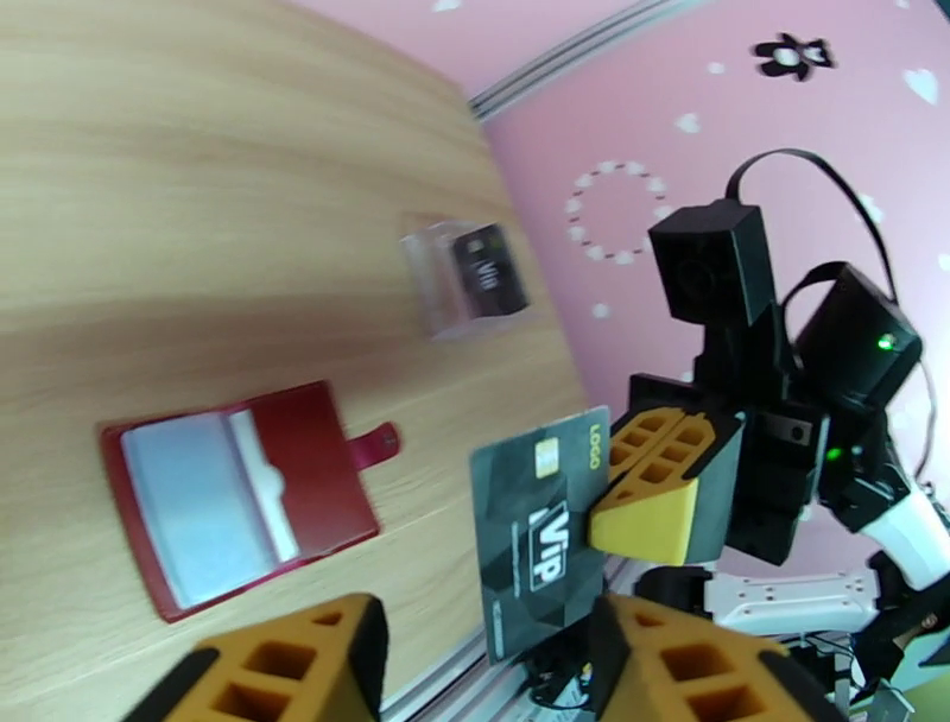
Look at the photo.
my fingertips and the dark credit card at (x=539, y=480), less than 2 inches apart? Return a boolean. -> False
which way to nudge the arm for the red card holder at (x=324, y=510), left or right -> Going by the photo, left.
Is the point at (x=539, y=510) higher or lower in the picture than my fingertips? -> In the picture, the point at (x=539, y=510) appears higher than the fingertips.
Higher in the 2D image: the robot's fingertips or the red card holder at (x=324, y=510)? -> The red card holder at (x=324, y=510) is higher in the 2D image.
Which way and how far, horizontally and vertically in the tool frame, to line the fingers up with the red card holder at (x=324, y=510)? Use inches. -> Go 3.7 inches left and 4.6 inches down.
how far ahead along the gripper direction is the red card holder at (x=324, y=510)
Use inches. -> 6.0 inches forward.
